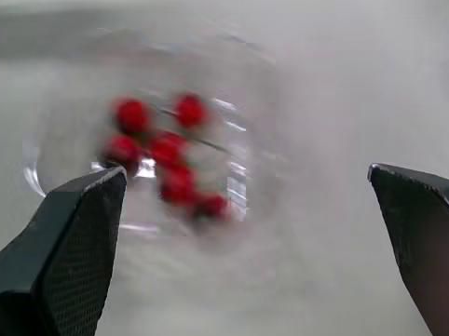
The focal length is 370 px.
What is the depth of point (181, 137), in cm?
30.6
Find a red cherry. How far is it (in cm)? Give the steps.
Location: (190, 109)
Opposite edges: (182, 97), (197, 126)
Size in pixels = √((197 − 182)² + (126 − 97)²) = 33 px
Physical size ≈ 2.8 cm
Distance from the camera = focal length × physical size ÷ size in pixels = 370 × 2.8 ÷ 33 = 31.4 cm
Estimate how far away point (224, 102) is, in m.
0.324
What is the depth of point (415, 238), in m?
0.079
